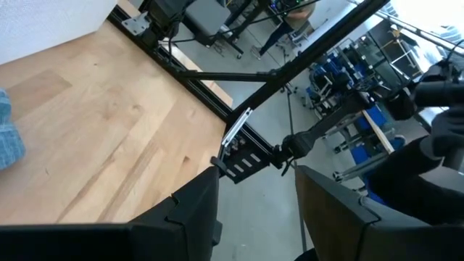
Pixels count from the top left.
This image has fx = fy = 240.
Estimate the distance from the camera to the grey cloth at (x=11, y=145). 30.8 centimetres
Which way is the grey cloth at (x=11, y=145) from the gripper, left or right? Left
